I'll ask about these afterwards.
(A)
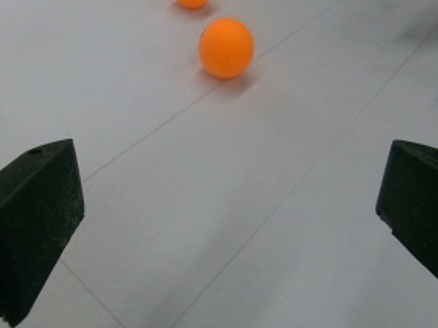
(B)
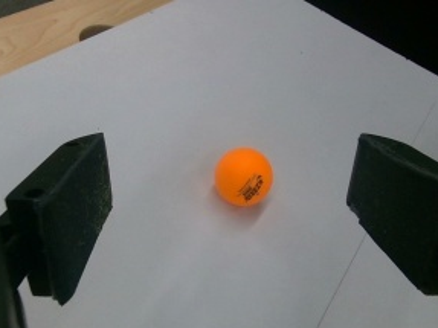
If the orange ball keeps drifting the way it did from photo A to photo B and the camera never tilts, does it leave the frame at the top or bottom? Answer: bottom
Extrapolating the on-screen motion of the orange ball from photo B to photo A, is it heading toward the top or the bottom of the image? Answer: the top
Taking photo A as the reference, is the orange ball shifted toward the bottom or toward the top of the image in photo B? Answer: toward the bottom
